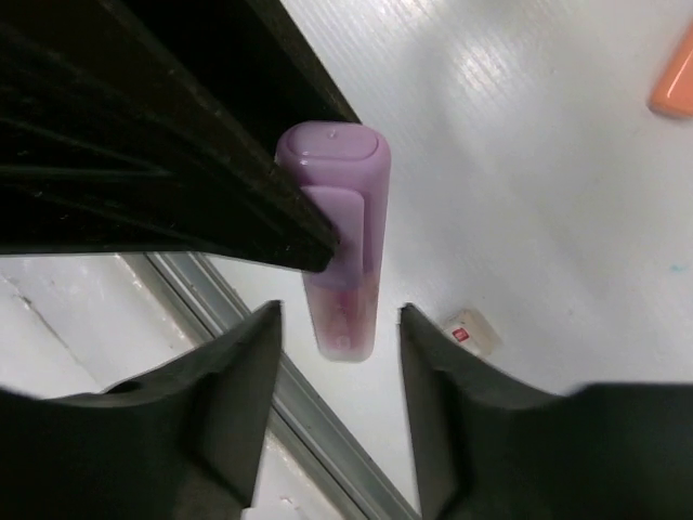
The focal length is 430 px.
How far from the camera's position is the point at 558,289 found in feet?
0.855

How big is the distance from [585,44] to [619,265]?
123 millimetres

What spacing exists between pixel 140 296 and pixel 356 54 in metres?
0.267

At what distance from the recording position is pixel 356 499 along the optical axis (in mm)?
374

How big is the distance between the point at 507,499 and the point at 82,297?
433 millimetres

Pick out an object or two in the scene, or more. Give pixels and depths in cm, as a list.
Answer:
- metal rail (314, 417): 35.8 cm
- pen (341, 217): 8.9 cm

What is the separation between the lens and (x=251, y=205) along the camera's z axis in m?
0.072

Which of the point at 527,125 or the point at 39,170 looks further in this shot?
the point at 527,125

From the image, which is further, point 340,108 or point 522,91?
point 522,91

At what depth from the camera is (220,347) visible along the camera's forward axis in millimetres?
100

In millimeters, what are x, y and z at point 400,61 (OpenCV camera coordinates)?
(26, -114, 247)

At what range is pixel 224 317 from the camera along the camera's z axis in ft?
1.158

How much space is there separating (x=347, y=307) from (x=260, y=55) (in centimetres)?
6.6

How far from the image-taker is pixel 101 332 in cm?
39.7

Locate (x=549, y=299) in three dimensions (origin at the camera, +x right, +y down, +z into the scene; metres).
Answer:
(0.121, 0.027, 0.264)

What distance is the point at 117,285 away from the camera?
1.212 feet

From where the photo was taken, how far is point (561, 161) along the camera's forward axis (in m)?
0.238

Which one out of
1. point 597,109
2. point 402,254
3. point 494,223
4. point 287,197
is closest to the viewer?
point 287,197
